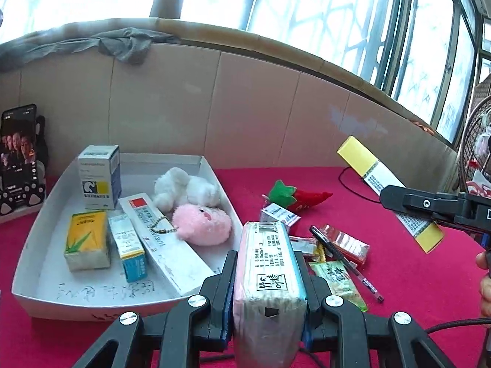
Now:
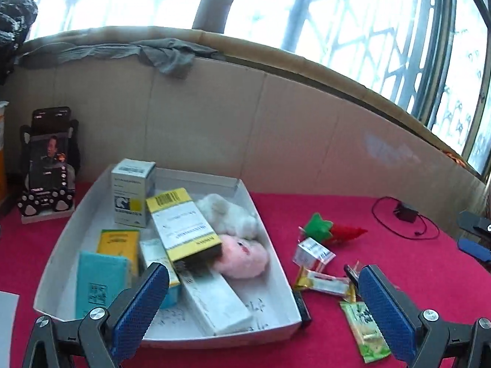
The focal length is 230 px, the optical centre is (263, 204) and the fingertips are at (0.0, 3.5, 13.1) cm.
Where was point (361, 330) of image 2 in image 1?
[334, 288]
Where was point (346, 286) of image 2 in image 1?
[313, 246]
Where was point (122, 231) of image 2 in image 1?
[90, 213]
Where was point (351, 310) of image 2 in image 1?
[322, 270]
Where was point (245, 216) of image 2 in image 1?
[205, 184]
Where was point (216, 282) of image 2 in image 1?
[180, 248]
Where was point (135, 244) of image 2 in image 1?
[103, 223]
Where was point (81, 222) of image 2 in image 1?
[52, 210]
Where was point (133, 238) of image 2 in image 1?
[101, 218]
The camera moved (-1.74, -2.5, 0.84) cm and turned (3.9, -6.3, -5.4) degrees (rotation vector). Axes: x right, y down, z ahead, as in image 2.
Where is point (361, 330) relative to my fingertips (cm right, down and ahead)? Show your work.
Same point in image 1: (334, 288)
Lens distortion: too large to triangulate
Estimated depth ≈ 22.5 cm
Right of the camera ≈ 11.7 cm
Down from the camera ≈ 15.0 cm
From the fingertips = (right, down, depth) − fingertips = (11.7, 15.0, 22.5) − (0.0, 3.5, 13.1) = (11.7, 11.5, 9.4) cm
Would the fingertips close on that exact spot? no
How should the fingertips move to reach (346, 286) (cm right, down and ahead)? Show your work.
Same point in image 1: (313, 246)
Lens distortion: too large to triangulate
Estimated depth ≈ 27.4 cm
Right of the camera ≈ 10.9 cm
Down from the camera ≈ 10.6 cm
From the fingertips = (right, down, depth) − fingertips = (10.9, 10.6, 27.4) − (0.0, 3.5, 13.1) = (10.9, 7.1, 14.3) cm
Would the fingertips close on that exact spot? no
